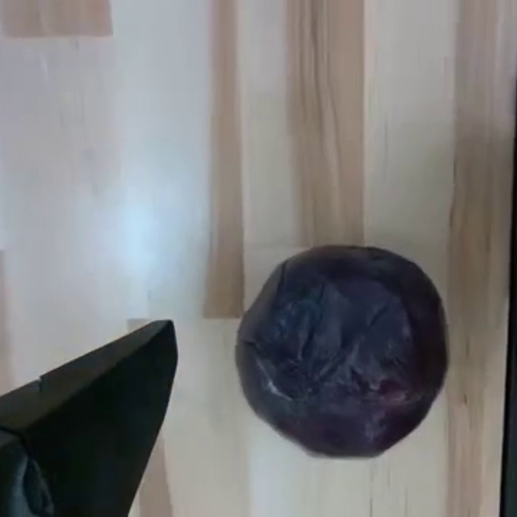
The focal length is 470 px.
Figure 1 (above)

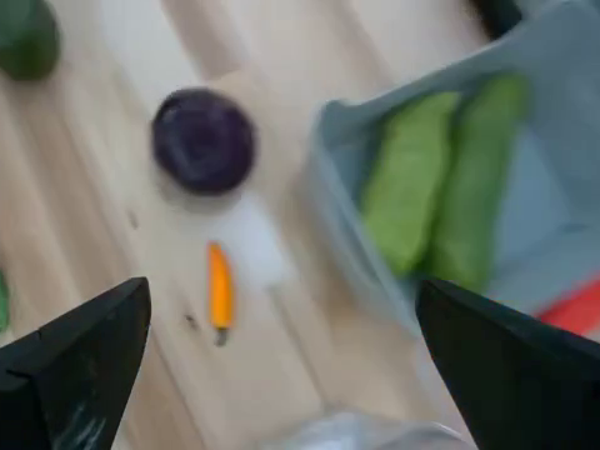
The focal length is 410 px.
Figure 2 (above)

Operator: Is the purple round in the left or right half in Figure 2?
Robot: Left
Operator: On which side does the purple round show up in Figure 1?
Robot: Right
